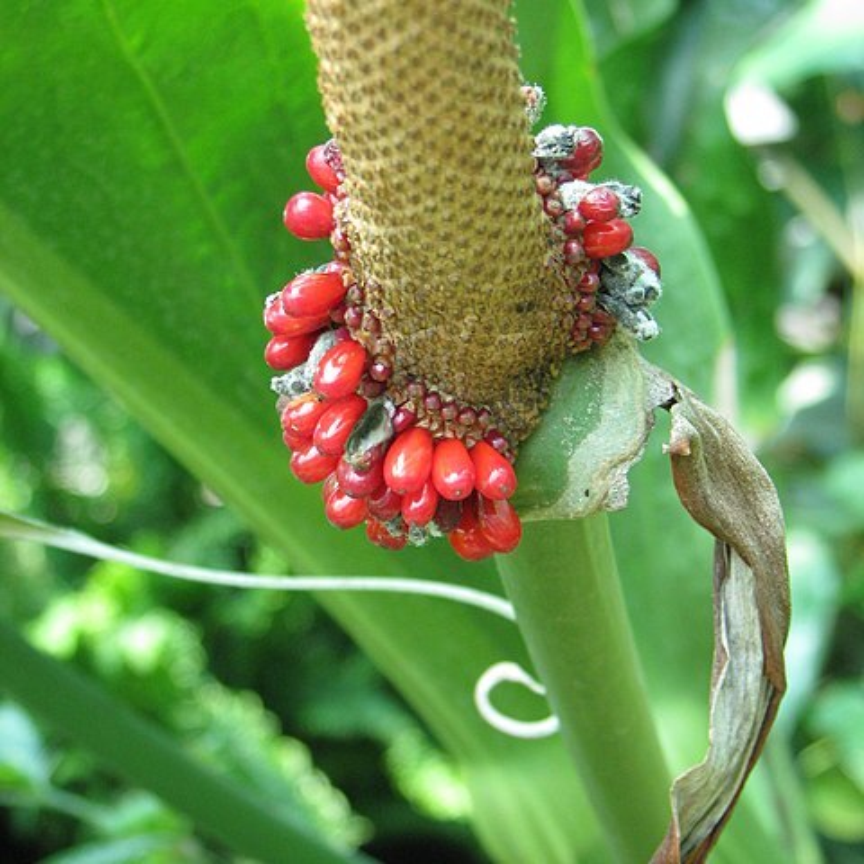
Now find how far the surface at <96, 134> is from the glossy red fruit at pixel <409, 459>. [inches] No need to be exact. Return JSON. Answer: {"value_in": 5}
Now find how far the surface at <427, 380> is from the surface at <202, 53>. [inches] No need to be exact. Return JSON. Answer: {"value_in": 5}
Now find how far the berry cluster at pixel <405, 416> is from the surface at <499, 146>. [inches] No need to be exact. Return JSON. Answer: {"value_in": 2}
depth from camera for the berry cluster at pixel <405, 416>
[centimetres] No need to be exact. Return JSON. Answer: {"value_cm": 32}
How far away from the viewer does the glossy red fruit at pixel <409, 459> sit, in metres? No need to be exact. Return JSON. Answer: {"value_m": 0.31}
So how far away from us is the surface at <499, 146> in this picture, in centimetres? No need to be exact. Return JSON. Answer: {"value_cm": 29}
